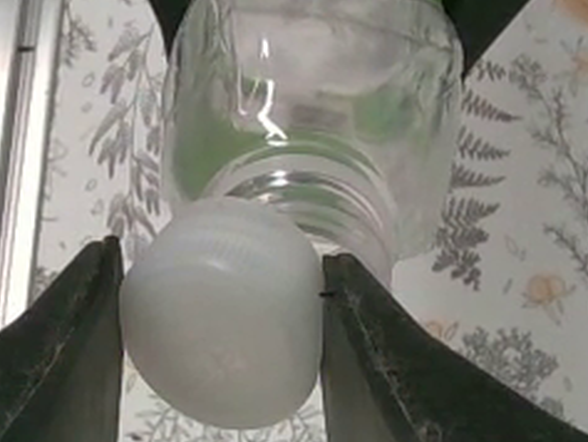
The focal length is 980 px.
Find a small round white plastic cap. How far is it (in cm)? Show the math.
Location: (224, 289)
Opposite edges: (222, 199), (222, 425)
Span in the image = 425 - 199 = 226 px
True span ≈ 3.4 cm
Distance from the camera = focal length × true span / span in the image = 980 × 3.4 / 226 = 14.7 cm
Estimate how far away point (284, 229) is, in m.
0.140
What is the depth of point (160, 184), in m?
0.424
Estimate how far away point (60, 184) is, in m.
0.419
